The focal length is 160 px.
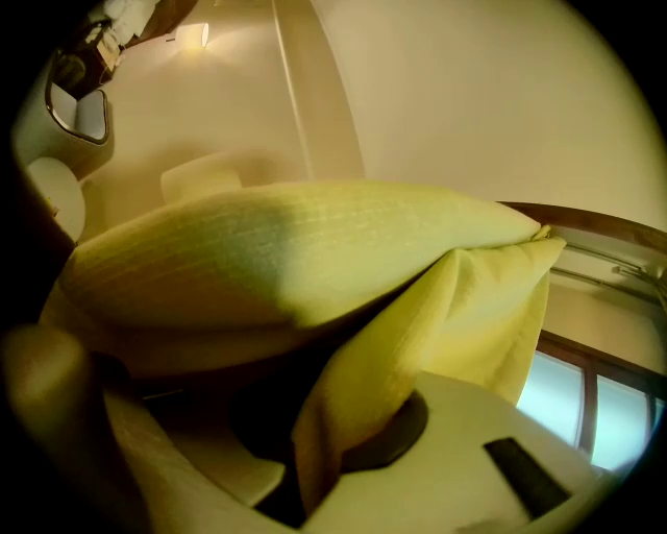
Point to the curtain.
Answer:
(418, 345)

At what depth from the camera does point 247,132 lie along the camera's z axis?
86.7 cm
